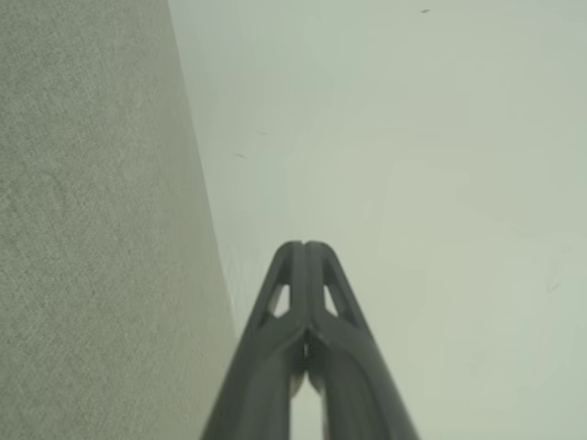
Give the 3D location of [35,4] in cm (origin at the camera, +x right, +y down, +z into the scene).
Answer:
(-11.2, -9.3, 19.9)

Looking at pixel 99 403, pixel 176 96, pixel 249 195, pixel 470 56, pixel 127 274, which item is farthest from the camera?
pixel 249 195

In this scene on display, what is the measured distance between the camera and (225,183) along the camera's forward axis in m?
0.597

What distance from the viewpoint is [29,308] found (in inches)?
7.45

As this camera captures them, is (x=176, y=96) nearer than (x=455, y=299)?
Yes

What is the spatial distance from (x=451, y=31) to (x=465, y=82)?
58mm

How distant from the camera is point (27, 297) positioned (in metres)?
0.188

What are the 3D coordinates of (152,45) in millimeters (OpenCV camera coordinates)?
(-106, -131, 351)

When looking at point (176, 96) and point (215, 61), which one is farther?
point (215, 61)

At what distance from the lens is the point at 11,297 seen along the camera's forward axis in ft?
0.589

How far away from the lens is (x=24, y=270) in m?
0.187

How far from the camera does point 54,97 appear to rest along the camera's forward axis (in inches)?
8.32

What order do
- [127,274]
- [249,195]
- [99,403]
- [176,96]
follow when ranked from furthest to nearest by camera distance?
[249,195] → [176,96] → [127,274] → [99,403]

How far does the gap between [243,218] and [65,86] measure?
1.319 ft

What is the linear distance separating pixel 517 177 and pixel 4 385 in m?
0.560

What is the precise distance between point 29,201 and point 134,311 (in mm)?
118

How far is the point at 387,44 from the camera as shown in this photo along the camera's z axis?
1.742 ft

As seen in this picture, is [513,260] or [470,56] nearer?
[470,56]

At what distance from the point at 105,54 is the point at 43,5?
2.42 inches

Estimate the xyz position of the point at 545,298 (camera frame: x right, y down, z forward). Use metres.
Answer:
(0.347, 0.108, 0.639)

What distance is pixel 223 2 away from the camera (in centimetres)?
54.4

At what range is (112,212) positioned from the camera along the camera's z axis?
264 mm
